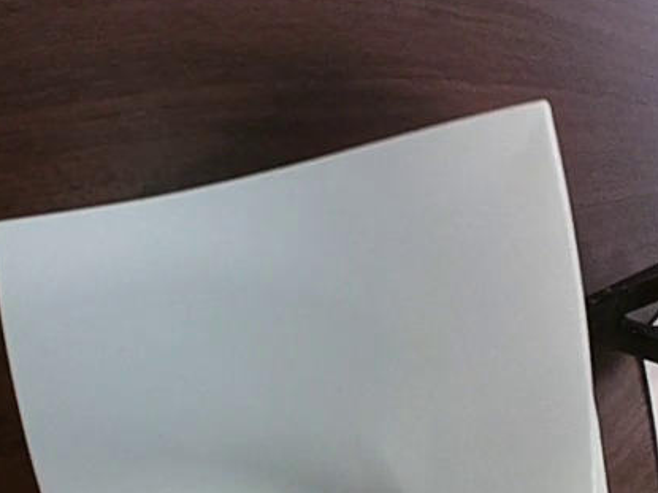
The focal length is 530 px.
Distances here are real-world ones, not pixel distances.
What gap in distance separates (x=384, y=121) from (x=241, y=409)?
0.082 m

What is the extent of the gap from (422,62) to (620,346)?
0.384 ft

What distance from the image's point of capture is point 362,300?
0.123m

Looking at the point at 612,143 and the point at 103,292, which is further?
the point at 612,143

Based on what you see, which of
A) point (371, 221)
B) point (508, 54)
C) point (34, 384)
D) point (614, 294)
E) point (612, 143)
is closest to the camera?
point (34, 384)

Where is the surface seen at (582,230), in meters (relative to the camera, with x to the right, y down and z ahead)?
(0.094, -0.007, 0.184)

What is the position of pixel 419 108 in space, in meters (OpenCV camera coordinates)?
(0.026, -0.039, 0.148)

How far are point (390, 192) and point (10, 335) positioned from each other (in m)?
0.092

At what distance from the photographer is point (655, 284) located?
0.511 feet

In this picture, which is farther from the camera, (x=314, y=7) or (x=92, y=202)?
(x=314, y=7)

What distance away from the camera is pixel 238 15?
12.2 centimetres

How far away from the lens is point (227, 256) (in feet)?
0.361

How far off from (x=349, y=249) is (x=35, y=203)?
6.9cm

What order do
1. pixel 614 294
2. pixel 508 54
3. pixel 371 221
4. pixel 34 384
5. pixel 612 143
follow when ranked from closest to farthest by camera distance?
1. pixel 34 384
2. pixel 371 221
3. pixel 614 294
4. pixel 508 54
5. pixel 612 143

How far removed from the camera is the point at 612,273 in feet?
0.628

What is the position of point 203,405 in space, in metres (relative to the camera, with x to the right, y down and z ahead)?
(-0.025, 0.031, 0.101)

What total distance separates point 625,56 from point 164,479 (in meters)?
0.288

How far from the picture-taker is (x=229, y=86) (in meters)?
0.117

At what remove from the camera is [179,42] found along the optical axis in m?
0.112

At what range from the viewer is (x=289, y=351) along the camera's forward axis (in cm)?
11.3

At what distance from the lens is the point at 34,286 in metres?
0.087

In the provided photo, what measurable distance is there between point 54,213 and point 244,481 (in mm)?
66

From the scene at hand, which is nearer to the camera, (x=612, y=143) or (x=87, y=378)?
(x=87, y=378)
